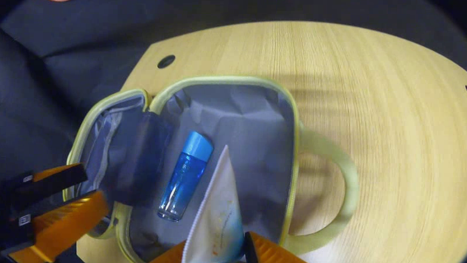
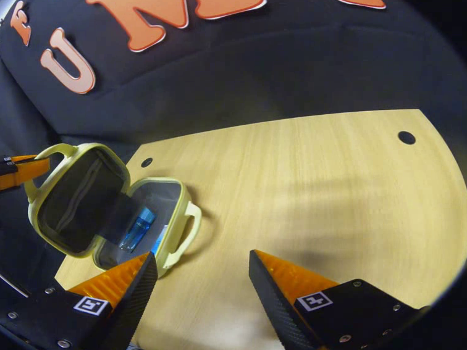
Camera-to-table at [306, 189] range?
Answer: That's 40.5 centimetres.
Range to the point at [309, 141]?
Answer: 49.5 centimetres, roughly.
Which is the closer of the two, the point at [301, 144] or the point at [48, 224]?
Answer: The point at [48, 224] sits closer.
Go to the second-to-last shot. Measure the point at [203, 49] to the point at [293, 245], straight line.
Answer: Close to 46.1 centimetres.
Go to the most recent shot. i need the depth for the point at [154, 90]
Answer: It's 49.7 centimetres away.
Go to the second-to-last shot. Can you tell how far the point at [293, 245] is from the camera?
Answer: About 15.0 centimetres.
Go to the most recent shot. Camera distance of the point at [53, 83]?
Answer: 42.8 centimetres from the camera.
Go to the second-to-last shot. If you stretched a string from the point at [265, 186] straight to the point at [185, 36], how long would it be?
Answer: Approximately 49.1 centimetres.
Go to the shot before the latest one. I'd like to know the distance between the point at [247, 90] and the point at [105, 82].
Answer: Roughly 59.5 centimetres in a straight line.
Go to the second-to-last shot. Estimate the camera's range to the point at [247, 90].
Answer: 25.0 centimetres, roughly.
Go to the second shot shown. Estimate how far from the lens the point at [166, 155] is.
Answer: Approximately 69.4 centimetres.
